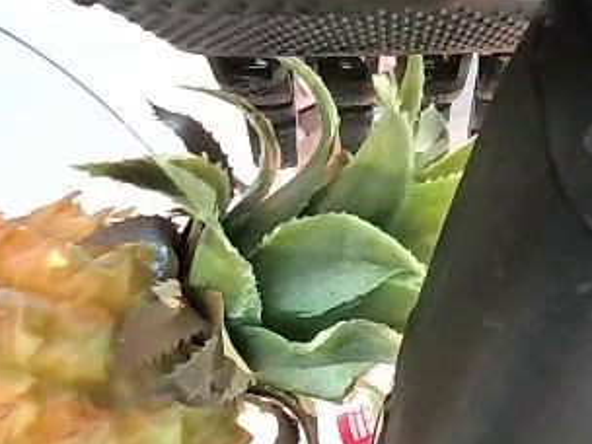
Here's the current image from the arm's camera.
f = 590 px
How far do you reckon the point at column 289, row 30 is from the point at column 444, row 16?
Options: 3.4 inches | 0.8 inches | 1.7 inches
0.8 inches
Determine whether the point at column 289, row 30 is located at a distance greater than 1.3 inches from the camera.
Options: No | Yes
Yes
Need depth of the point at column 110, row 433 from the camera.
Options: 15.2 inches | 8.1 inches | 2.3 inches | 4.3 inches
4.3 inches
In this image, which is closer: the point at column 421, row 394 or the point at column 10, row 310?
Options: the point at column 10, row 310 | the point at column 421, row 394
the point at column 421, row 394
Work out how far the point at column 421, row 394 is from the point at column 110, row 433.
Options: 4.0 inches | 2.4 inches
2.4 inches
